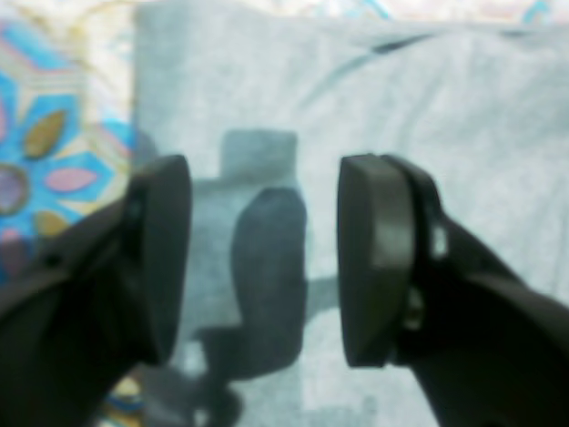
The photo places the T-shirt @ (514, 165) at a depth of 21.7 cm.
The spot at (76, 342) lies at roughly 8.0 cm from the camera.
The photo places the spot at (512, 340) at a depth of 7.1 cm.
